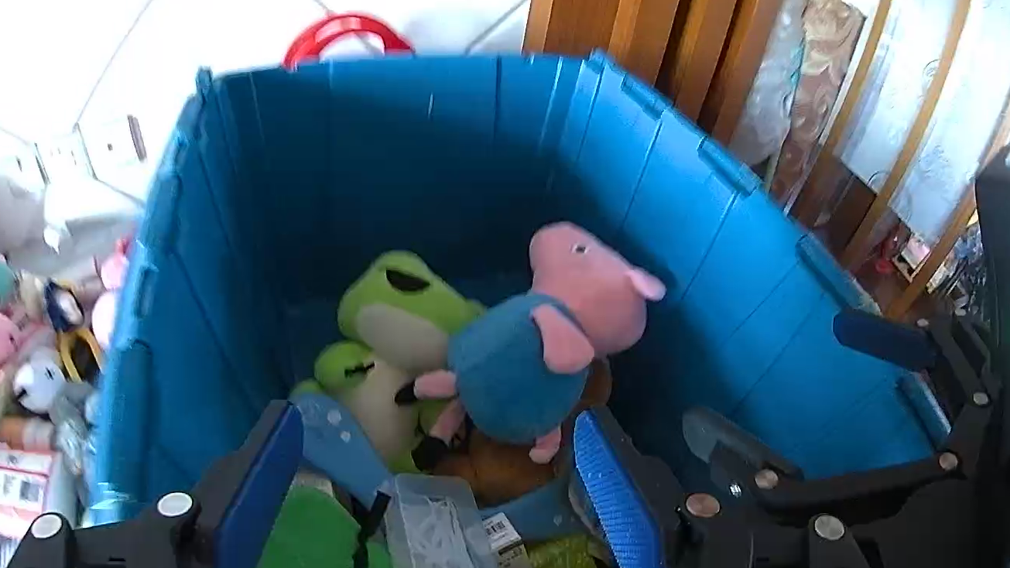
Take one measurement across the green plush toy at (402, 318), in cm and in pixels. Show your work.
Real size ≈ 8.8 cm
Opposite edges: (377, 356), (433, 273)
Apparent size = √((433 - 377)² + (356 - 273)²) = 100 px
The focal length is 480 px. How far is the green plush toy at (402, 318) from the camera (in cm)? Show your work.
Distance from the camera = focal length · real size / apparent size = 480 · 8.8 / 100 = 42.2 cm
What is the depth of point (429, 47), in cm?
66.3
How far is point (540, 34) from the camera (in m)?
0.616
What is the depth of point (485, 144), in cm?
49.5
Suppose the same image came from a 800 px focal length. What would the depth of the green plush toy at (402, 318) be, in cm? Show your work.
Distance from the camera = focal length · real size / apparent size = 800 · 8.8 / 100 = 70.4 cm
